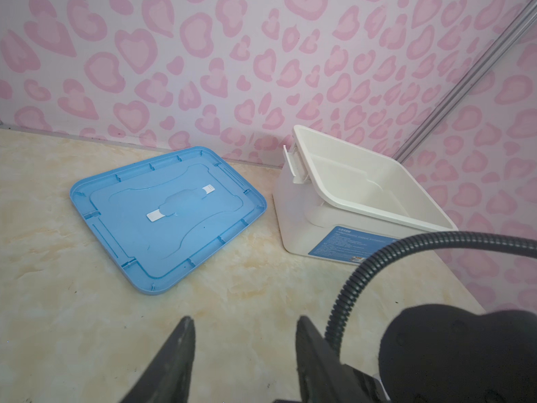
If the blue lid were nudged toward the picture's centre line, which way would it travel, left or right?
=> right
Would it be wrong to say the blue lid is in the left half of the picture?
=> no
